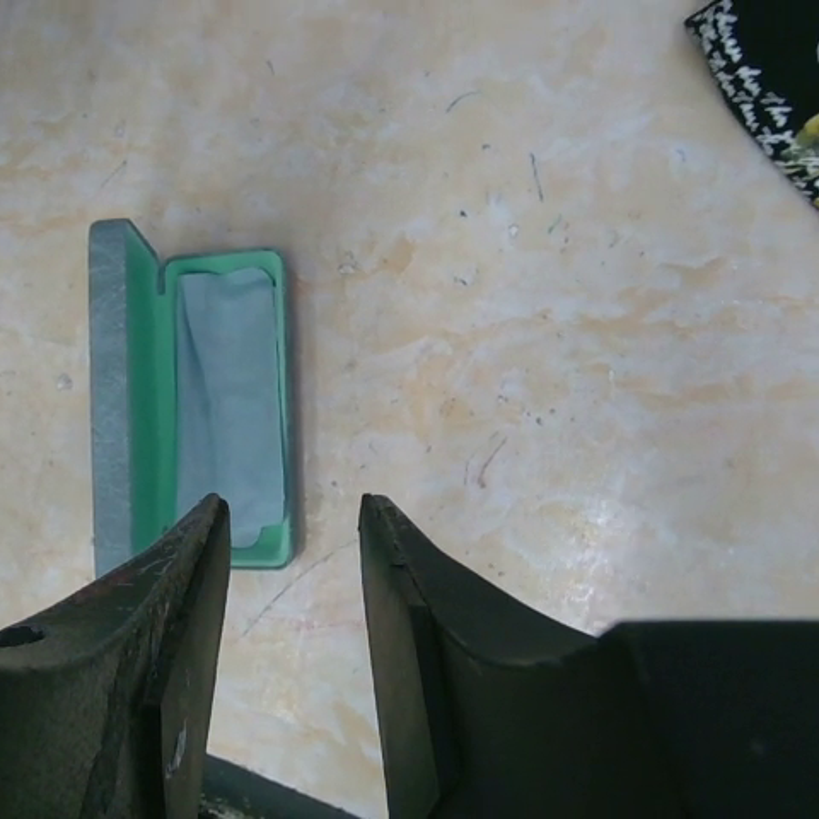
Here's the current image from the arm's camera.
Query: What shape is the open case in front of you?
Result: It is a long rectangle with rounded corners.
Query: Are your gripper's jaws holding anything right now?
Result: No, there is nothing between my jaws.
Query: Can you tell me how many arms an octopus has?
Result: An octopus has eight arms.
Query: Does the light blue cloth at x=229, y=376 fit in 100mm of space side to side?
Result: Yes.
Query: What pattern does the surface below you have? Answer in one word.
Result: Marbled
